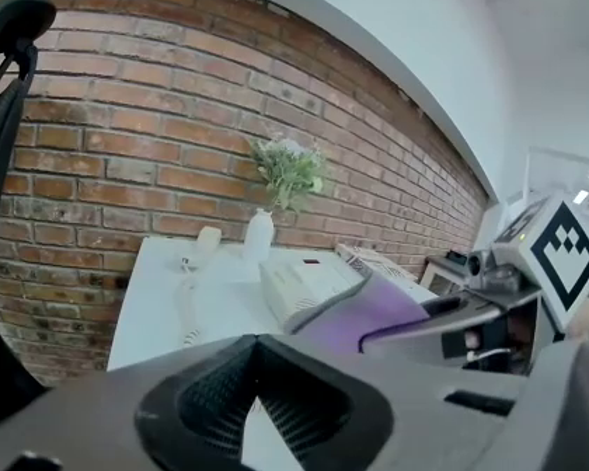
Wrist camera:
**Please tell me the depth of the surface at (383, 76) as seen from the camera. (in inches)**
Around 27.7 in

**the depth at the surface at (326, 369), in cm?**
Around 7.1 cm

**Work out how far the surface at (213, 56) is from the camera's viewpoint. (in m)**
Around 0.399 m

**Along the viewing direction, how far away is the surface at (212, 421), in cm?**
Around 5.9 cm

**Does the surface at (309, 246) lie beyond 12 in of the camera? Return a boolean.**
True

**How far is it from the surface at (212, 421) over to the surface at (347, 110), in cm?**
Around 80.0 cm

